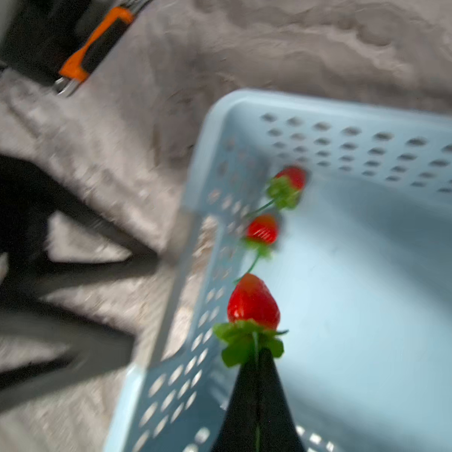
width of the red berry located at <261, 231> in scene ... 22 mm
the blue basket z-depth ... 169 mm
